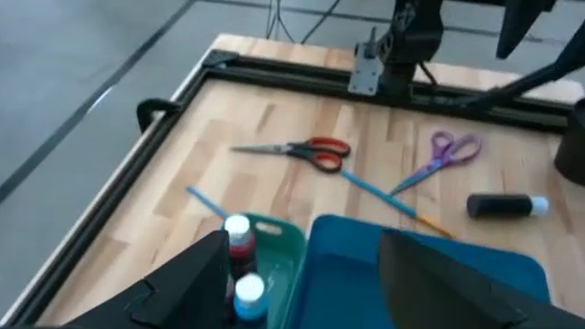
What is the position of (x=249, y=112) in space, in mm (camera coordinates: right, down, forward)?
(-80, -95, 712)

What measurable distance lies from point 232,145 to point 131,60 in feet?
6.940

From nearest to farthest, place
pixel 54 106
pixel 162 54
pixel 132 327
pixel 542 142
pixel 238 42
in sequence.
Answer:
1. pixel 132 327
2. pixel 542 142
3. pixel 238 42
4. pixel 54 106
5. pixel 162 54

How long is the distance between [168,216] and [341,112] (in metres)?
0.362

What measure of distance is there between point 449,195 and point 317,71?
0.352 meters

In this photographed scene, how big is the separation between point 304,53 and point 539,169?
0.488m

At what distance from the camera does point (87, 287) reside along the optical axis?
459 mm

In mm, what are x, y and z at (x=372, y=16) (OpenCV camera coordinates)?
(594, -1102, 2958)

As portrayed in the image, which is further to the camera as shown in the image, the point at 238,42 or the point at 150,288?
the point at 238,42

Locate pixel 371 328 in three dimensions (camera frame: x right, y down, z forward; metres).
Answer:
(0.089, 0.186, 0.439)

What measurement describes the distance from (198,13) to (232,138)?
257.7cm

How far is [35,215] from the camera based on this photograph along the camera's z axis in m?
1.566

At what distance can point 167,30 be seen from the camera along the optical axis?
2728 millimetres

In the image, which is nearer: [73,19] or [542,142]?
[542,142]

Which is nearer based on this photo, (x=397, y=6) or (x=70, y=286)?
(x=70, y=286)

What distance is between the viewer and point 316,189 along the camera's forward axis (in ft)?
1.927

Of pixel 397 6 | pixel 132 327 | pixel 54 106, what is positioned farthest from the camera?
pixel 54 106

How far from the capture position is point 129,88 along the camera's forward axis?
87.74 inches

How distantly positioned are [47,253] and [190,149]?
3.888 ft

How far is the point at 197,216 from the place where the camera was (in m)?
0.542

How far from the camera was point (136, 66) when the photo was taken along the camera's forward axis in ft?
7.862

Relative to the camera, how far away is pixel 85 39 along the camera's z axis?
262.3cm

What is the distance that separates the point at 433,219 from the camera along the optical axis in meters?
0.555
